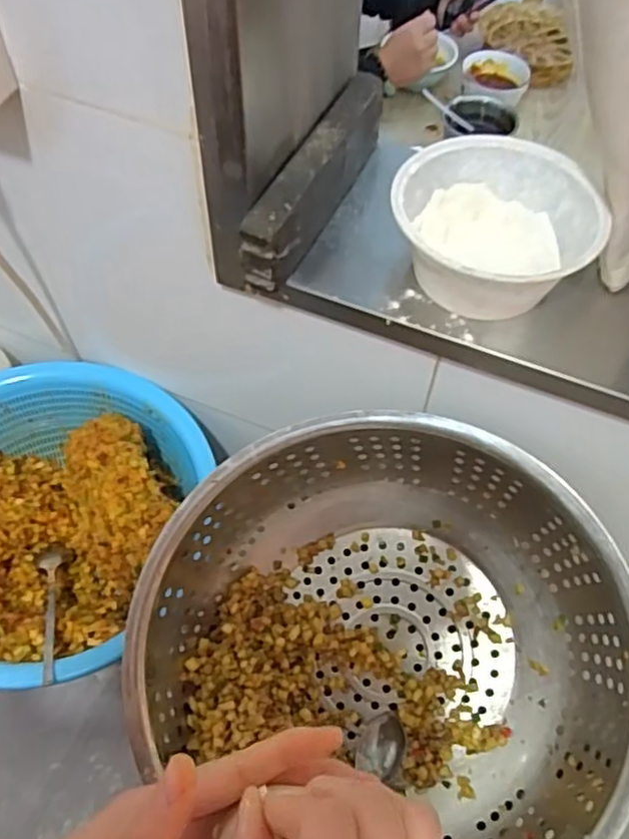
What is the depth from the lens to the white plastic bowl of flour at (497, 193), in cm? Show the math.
Opposite edges: (393, 217), (611, 217)
Physical size parallel to the image plane ≈ 15.5 cm
Size in pixels = 611 - 393 = 218 px
Focal length ≈ 660 px
Depth = focal length * physical size / size in pixels = 660 * 15.5 / 218 = 46.9 cm
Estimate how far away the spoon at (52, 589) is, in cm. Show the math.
Opposite edges: (50, 550), (50, 685)
Physical size parallel to the image plane ≈ 12.8 cm
Size in pixels = 685 - 550 = 135 px
Depth = focal length * physical size / size in pixels = 660 * 12.8 / 135 = 62.6 cm
